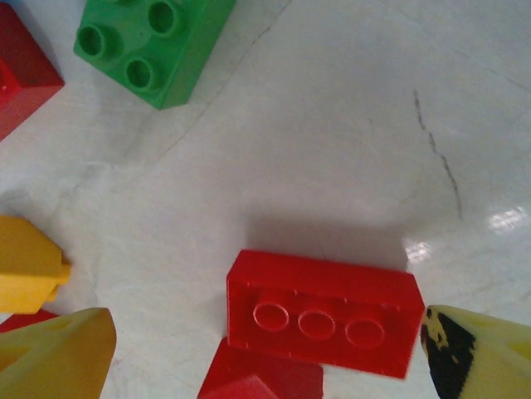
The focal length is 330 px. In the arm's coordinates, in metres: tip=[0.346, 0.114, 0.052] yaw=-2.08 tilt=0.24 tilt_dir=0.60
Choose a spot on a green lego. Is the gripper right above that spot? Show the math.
Green lego: pixel (153, 45)
Where the gripper would land: (278, 286)
Offset right in the picture: about -0.035 m
Offset up in the picture: about 0.075 m
Picture right, in the arm's axes = (cos(yaw), sin(yaw)) = (cos(-2.08), sin(-2.08)) = (-0.487, -0.873)
Picture up, in the arm's axes = (-sin(yaw), cos(yaw)) = (0.873, -0.487)
Move = offset right * picture right + offset up * picture up = -0.035 * (-0.487, -0.873) + 0.075 * (0.873, -0.487) = (0.083, -0.006) m
Goal = tip + move = (0.346, 0.114) + (0.083, -0.006) = (0.429, 0.108) m
Distance to move = sqrt(0.083^2 + (-0.006)^2) = 0.083 m
Lined up (within 0.02 m)? 0.083 >= 0.02, so no
